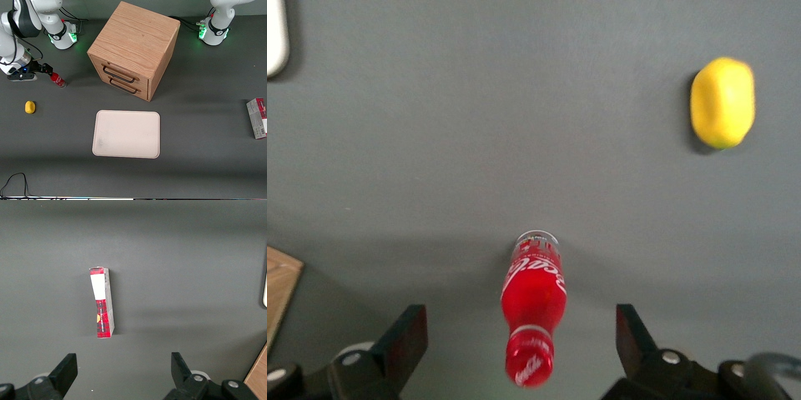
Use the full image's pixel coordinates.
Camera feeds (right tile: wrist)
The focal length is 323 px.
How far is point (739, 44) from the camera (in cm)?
31.7
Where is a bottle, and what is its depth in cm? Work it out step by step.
Position in the image: (534, 308)
Edge pixels: (501, 309), (565, 309)
Size in the image = 565 − 501 = 64 px
Actual size ≈ 4.2 cm
Depth = focal length × actual size / size in the image = 323 × 4.2 / 64 = 21.2 cm
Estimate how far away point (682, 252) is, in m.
0.36
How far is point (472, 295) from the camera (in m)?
0.36
